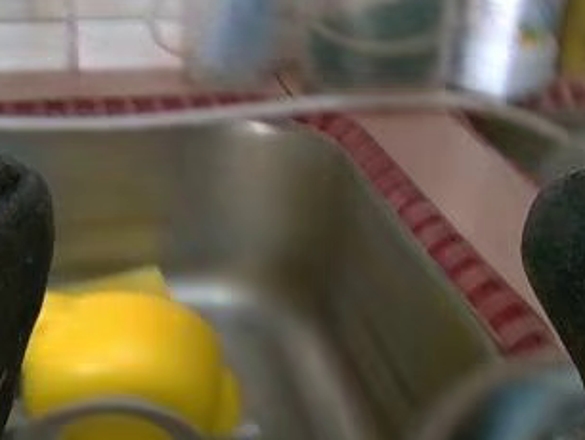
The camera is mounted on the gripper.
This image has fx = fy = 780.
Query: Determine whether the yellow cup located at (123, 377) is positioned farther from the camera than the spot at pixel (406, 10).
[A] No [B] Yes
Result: A
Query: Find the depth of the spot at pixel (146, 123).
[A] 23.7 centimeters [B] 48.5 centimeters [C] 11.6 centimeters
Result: B
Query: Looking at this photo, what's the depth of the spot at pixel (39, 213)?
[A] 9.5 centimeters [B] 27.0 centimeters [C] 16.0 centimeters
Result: A
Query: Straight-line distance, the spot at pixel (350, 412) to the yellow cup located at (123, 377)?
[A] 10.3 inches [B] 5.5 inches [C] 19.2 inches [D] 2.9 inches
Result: B
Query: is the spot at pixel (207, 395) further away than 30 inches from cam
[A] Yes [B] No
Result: B
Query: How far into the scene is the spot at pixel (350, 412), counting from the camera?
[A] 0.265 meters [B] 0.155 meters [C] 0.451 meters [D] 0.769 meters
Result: C
